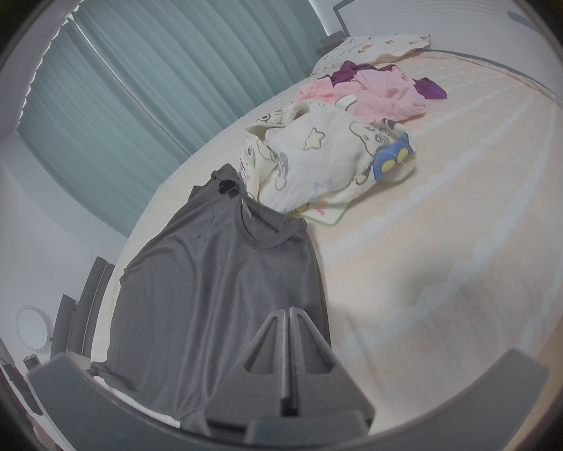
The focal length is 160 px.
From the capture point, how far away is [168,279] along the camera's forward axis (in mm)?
237

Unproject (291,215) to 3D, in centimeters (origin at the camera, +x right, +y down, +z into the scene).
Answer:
(1.1, -1.1, 18.0)

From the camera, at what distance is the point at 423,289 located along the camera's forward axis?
0.271ft

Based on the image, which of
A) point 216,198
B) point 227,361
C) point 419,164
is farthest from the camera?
point 216,198

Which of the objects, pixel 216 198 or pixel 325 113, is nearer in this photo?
pixel 325 113

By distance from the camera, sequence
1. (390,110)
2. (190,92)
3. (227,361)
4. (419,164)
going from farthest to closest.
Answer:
(190,92) > (390,110) > (419,164) > (227,361)

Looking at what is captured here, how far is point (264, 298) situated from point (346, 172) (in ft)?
0.429

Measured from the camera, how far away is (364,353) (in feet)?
0.263

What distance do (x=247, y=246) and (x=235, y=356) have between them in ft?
0.379

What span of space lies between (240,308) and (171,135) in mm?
1728

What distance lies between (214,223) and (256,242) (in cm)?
11.1

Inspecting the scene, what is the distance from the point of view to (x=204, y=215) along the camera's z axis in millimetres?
303

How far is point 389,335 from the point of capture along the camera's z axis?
79mm

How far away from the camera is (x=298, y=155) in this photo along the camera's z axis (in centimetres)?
13.5

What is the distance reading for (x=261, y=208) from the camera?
176mm

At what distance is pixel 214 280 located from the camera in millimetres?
179

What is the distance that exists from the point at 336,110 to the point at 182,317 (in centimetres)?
28.9

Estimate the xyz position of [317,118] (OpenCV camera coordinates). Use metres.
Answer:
(0.032, -0.097, 0.130)

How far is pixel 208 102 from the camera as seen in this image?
1123mm

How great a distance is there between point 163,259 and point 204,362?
247 millimetres

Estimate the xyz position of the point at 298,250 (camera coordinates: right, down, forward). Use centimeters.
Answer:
(1.5, 2.2, 14.3)

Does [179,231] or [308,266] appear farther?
[179,231]

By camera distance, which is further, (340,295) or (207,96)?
(207,96)
